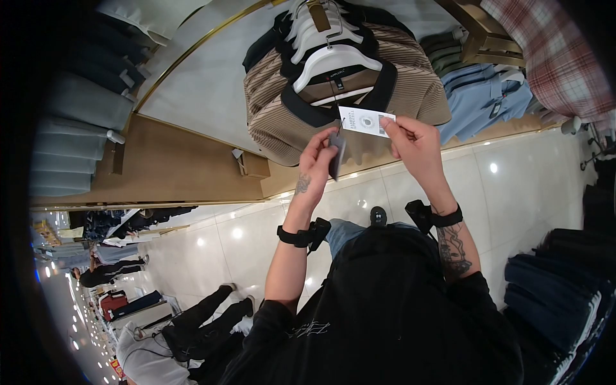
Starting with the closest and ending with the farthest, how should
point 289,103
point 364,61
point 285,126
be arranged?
point 364,61
point 289,103
point 285,126

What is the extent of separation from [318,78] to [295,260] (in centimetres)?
34.9

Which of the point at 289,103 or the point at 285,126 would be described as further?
the point at 285,126

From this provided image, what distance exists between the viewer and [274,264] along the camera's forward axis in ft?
1.18

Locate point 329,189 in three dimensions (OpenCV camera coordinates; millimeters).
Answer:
(-6, -76, 1514)

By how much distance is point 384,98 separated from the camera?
33.1 cm

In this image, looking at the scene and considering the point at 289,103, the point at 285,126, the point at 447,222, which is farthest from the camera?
the point at 285,126

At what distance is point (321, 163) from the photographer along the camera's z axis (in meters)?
0.32

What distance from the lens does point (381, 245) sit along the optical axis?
0.45 meters

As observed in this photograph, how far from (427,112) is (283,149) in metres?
0.43

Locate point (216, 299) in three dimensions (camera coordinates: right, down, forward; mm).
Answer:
(-1095, 956, 1478)

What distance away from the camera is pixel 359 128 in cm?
32.4

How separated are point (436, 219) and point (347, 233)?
0.42 meters

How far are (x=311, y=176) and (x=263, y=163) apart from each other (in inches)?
48.45

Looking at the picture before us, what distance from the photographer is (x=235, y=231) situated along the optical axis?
170.1 centimetres

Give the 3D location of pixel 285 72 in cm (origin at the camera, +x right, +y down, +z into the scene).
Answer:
(-9.0, -25.5, 32.9)

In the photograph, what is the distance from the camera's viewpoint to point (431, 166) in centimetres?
26.2

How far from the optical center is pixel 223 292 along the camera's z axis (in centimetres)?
161.1

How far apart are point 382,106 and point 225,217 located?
1.78 m

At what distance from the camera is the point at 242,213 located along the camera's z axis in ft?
5.42

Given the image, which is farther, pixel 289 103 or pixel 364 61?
pixel 289 103

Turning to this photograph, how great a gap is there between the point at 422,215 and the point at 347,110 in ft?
0.74
